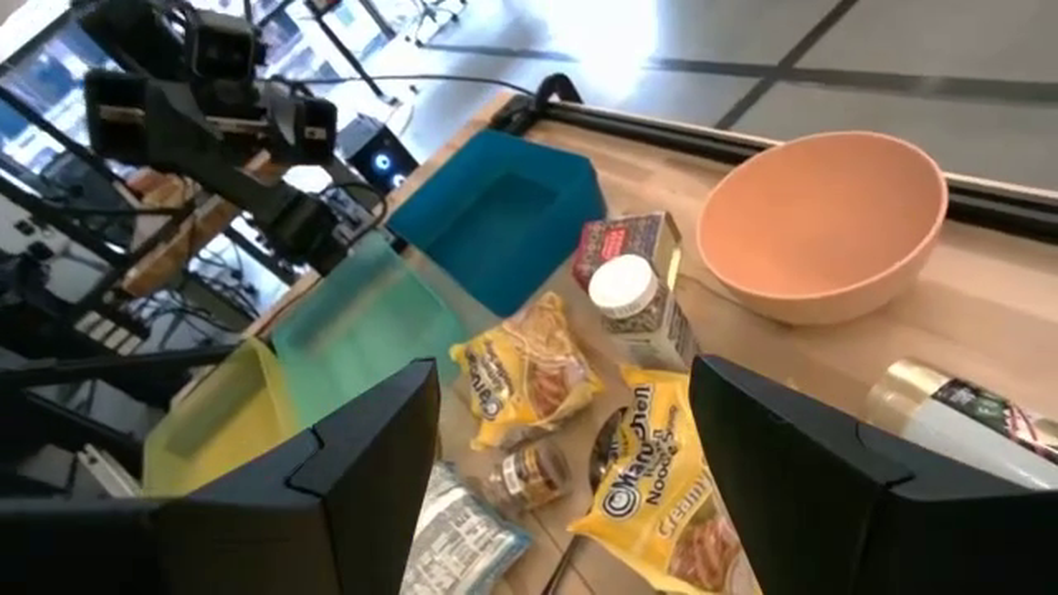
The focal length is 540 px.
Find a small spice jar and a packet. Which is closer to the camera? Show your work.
Small spice jar: at (645, 319), depth: about 35.6 cm
Packet: at (534, 380), depth: about 42.8 cm
Comparison: 35.6 < 42.8
Closer: small spice jar
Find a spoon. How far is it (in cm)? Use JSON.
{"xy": [607, 447], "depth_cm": 37.8}
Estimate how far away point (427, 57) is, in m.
4.379
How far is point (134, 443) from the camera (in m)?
0.687
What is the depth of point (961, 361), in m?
0.321
